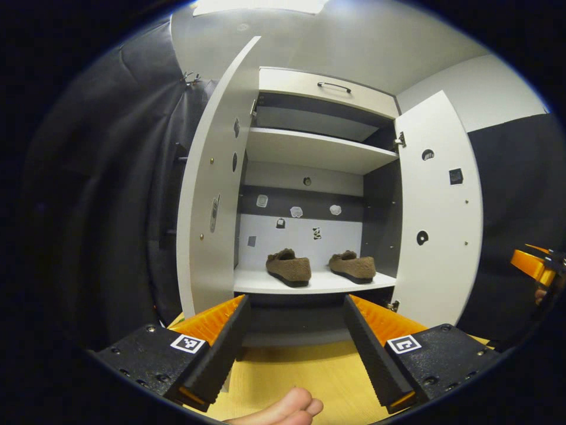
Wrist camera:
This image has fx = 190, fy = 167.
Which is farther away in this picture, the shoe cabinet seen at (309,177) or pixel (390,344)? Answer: The shoe cabinet seen at (309,177), I'd say.
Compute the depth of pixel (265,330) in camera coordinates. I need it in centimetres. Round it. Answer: 45 cm or so.
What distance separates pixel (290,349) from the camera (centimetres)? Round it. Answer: Approximately 38 cm.
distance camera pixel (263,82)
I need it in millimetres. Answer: 454 mm, roughly.
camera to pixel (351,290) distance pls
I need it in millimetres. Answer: 427 mm from the camera.
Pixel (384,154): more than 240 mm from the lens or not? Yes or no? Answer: Yes.
